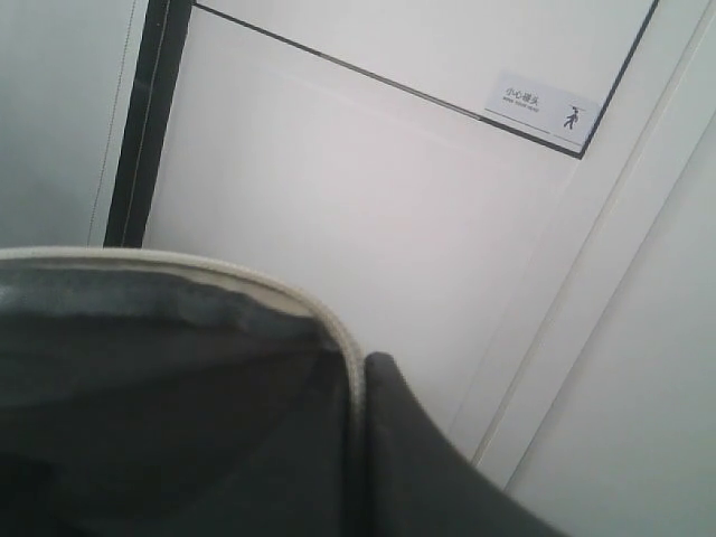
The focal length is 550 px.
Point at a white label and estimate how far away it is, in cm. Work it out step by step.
Position in the image: (557, 116)
Opposite edges: (492, 91), (591, 129)
Size in the image = √((591 - 492)² + (129 - 91)²) = 106 px
Physical size ≈ 13.5 cm
Depth = focal length · physical size / size in the image = 550 · 13.5 / 106 = 70.0 cm
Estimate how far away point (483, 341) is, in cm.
83.0
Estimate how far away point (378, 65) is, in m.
0.784
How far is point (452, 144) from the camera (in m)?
0.775
